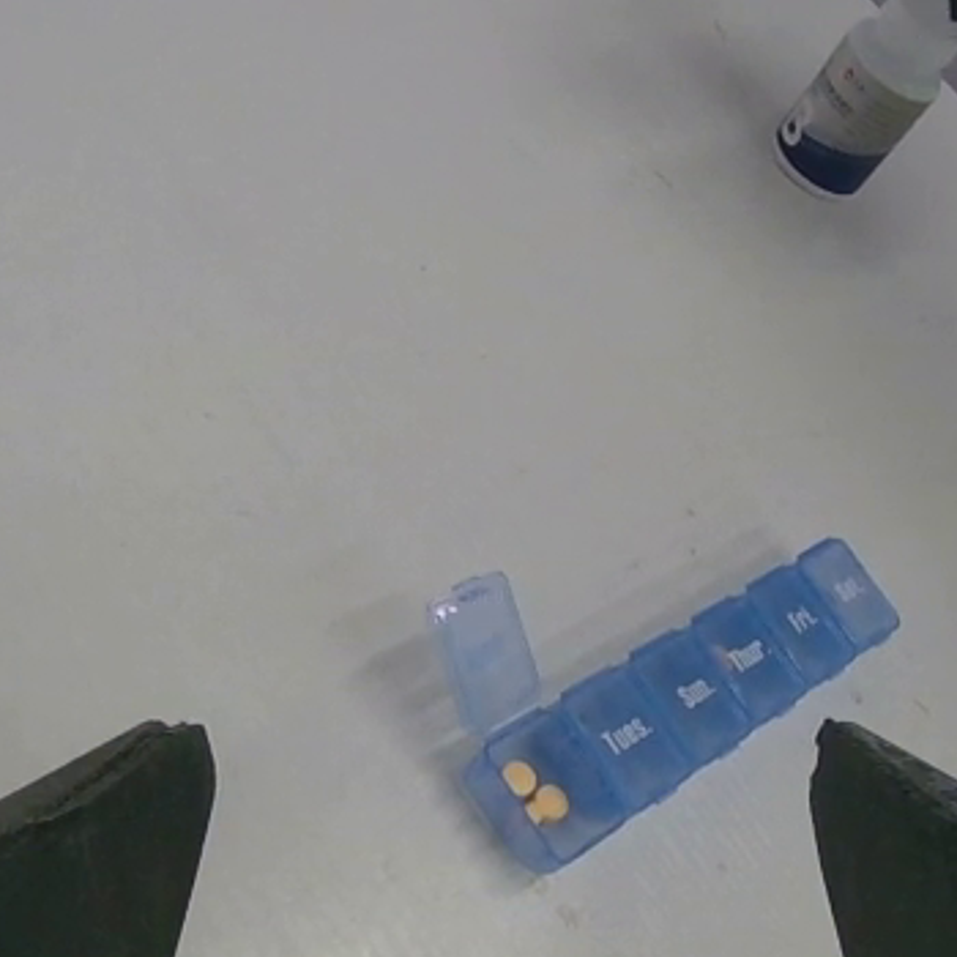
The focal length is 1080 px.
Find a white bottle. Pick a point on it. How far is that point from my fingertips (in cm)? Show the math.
Where the fingertips would meet: pixel (504, 745), depth ≈ 14.9 cm
White bottle: pixel (870, 91), depth ≈ 48.3 cm
Ahead = object depth - fingertip depth = 48.3 - 14.9 = 33.4 cm
Right of the fingertips ≈ 16.6 cm
Down from the fingertips ≈ -25.6 cm
Distance = sqrt(ahead^2 + right^2 + down^2) = sqrt(33.4^2 + 16.6^2 + (-25.6)^2) = 45.2 cm
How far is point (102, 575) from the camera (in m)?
0.29
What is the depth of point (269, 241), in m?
0.37
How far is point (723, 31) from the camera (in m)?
0.56
